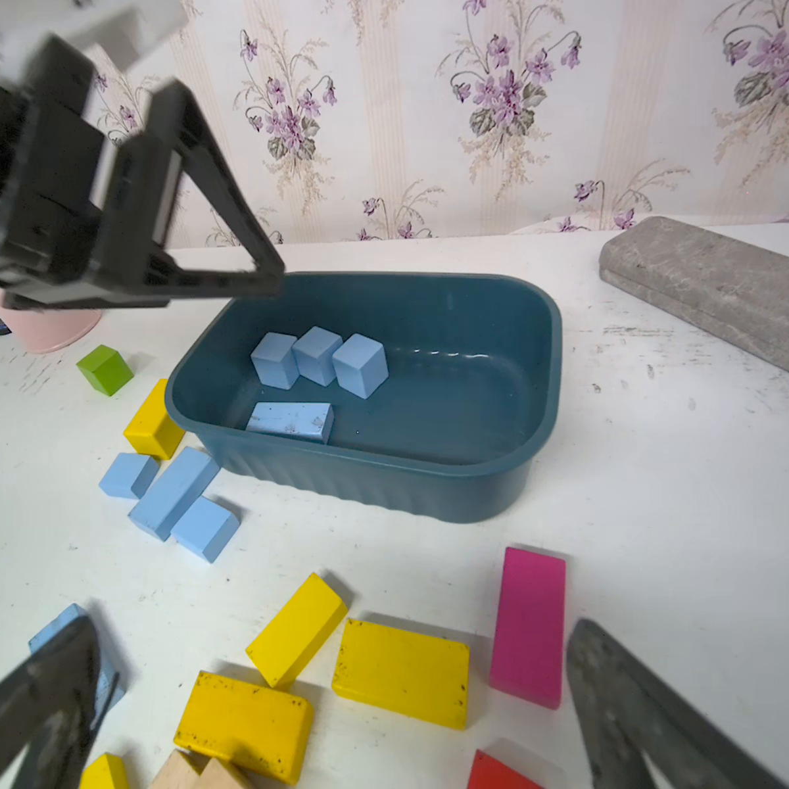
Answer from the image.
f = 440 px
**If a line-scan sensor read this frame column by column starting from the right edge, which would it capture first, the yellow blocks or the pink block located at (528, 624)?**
the pink block

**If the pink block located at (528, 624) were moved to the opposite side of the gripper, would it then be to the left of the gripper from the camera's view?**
yes

